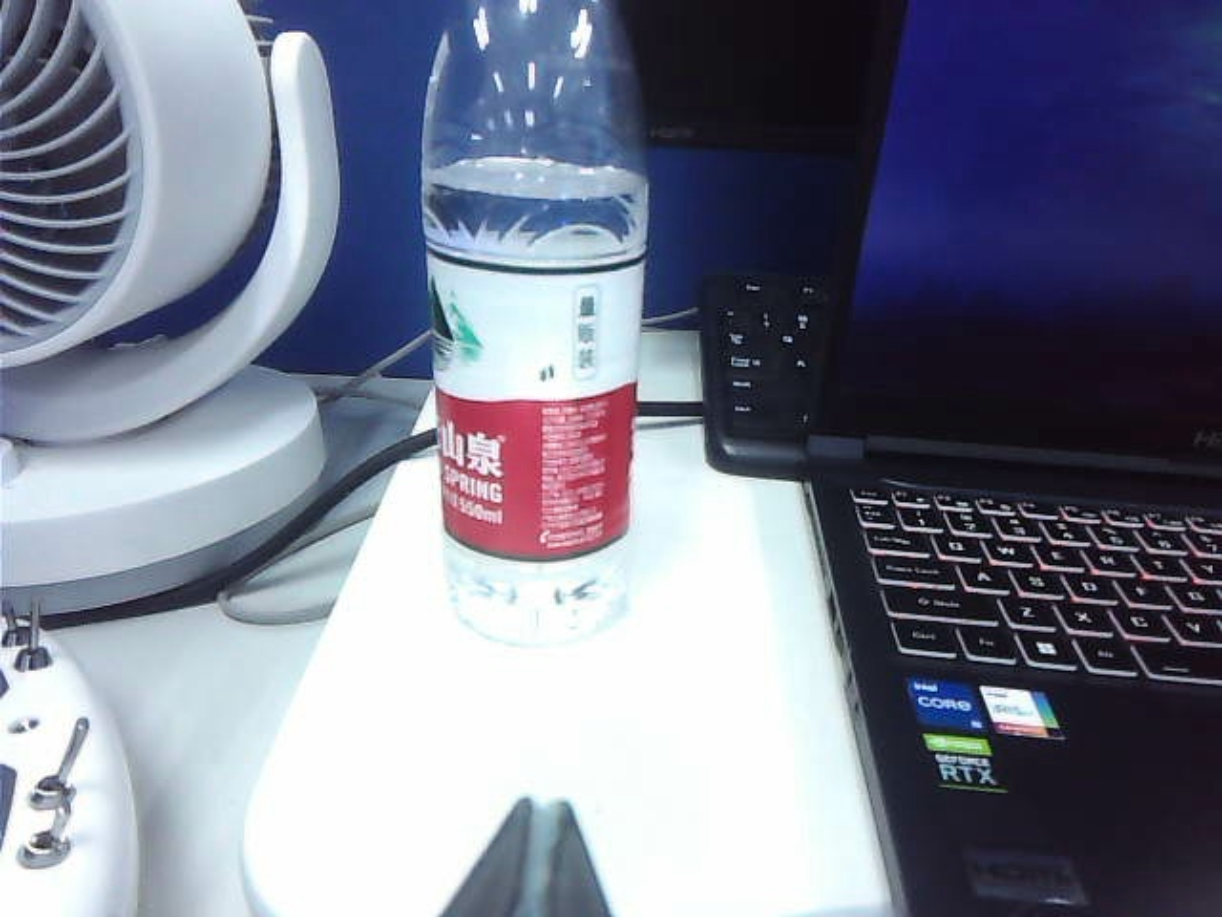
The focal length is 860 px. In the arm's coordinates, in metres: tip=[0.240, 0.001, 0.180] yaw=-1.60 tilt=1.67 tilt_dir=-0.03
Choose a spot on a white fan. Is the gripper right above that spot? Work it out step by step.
White fan: pixel (134, 289)
Where the gripper would land: below the image
Offset right in the image ≈ -0.178 m
Offset up in the image ≈ 0.255 m
Image right, in the arm's axes = (cos(yaw), sin(yaw)) = (cos(-1.60), sin(-1.60)) = (-0.029, -1.000)
Image up, in the arm's axes = (-sin(yaw), cos(yaw)) = (1.000, -0.029)
Move = offset right · image right + offset up · image up = -0.178 · (-0.029, -1.000) + 0.255 · (1.000, -0.029) = (0.260, 0.171) m
New position = tip + move = (0.240, 0.001) + (0.260, 0.171) = (0.500, 0.172) m
Length of the move = √(0.260² + 0.171²) = 0.311 m
Lined up (within 0.02 m)? 0.311 ≥ 0.02, so no
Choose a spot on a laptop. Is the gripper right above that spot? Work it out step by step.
Laptop: pixel (1032, 631)
Where the gripper would land: below the image
Offset right in the image ≈ 0.139 m
Offset up in the image ≈ 0.162 m
Image right, in the arm's axes = (cos(yaw), sin(yaw)) = (cos(-1.60), sin(-1.60)) = (-0.029, -1.000)
Image up, in the arm's axes = (-sin(yaw), cos(yaw)) = (1.000, -0.029)
Move = offset right · image right + offset up · image up = 0.139 · (-0.029, -1.000) + 0.162 · (1.000, -0.029) = (0.158, -0.144) m
New position = tip + move = (0.240, 0.001) + (0.158, -0.144) = (0.398, -0.143) m
Length of the move = √(0.158² + (-0.144)²) = 0.214 m
Lined up (within 0.02 m)? 0.214 ≥ 0.02, so no
